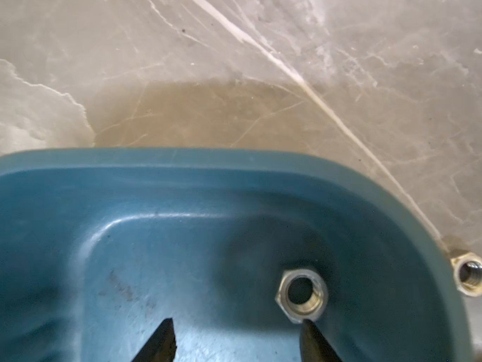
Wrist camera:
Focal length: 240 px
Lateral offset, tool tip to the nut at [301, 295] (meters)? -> Probably 0.034 meters right.
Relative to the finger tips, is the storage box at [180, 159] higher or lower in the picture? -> The storage box at [180, 159] is higher in the picture.
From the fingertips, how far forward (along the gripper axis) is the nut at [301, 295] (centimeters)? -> Roughly 2.6 centimeters ahead of the tips.
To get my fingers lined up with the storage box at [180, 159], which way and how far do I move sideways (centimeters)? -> 1.5 centimeters left or so.
